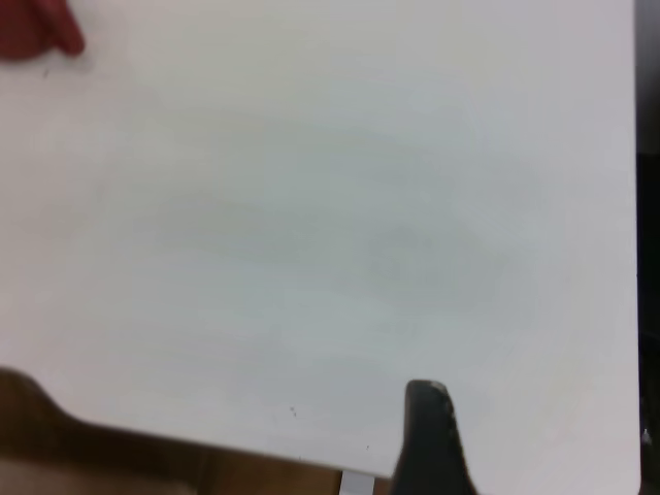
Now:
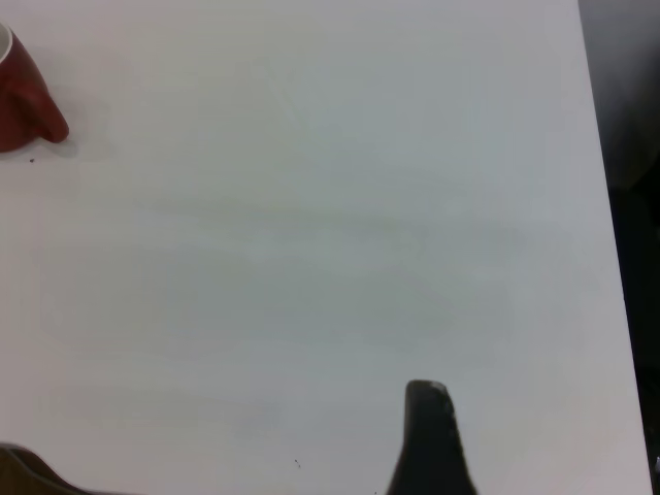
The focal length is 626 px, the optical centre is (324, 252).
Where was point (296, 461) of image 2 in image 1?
[293, 411]
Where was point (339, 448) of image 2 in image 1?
[337, 402]
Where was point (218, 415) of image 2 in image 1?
[219, 357]
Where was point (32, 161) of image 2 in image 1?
[46, 72]
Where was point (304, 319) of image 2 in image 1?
[315, 269]
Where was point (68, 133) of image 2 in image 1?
[86, 45]
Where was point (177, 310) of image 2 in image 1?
[186, 247]
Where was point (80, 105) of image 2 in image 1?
[100, 16]
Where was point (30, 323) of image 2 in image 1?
[35, 244]
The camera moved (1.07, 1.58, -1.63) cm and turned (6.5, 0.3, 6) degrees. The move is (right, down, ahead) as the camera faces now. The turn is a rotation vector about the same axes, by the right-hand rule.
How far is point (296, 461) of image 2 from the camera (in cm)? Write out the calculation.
Match in image 1: (293, 411)
Lens distortion: small
Corrected for the turn = (293, 411) rotated by (-6.5, -0.3, -6) degrees = (310, 492)
Shift in y = 492 − 461 = 31 px
Pixels from centre = 492 − 252 = 240 px
Depth = (focal length × move down − pixels from centre × move ahead) / shift = (626 × 1.58 − 240 × (-1.63)) / 31 = (989.08 − (-391.2)) / 31 = 1380.28 / 31 = 44.5 cm
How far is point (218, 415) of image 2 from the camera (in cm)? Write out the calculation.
Match in image 1: (219, 357)
Lens distortion: small
Corrected for the turn = (219, 357) rotated by (-6.5, -0.3, -6) degrees = (228, 443)
Shift in y = 443 − 415 = 28 px
Pixels from centre = 443 − 252 = 191 px
Depth = (focal length × move down − pixels from centre × move ahead) / shift = (626 × 1.58 − 191 × (-1.63)) / 28 = (989.08 − (-311.33)) / 28 = 1300.41 / 28 = 46.4 cm
